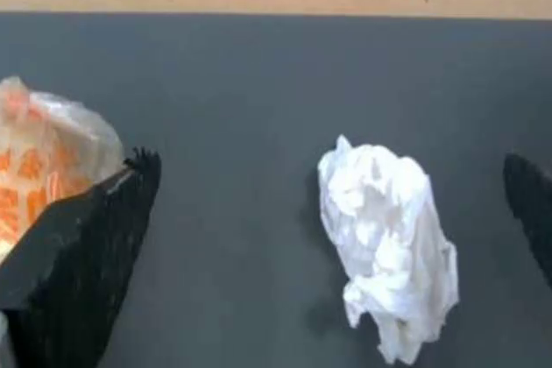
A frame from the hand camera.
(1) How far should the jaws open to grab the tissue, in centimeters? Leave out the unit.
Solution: 3.6
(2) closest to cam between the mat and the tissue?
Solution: tissue
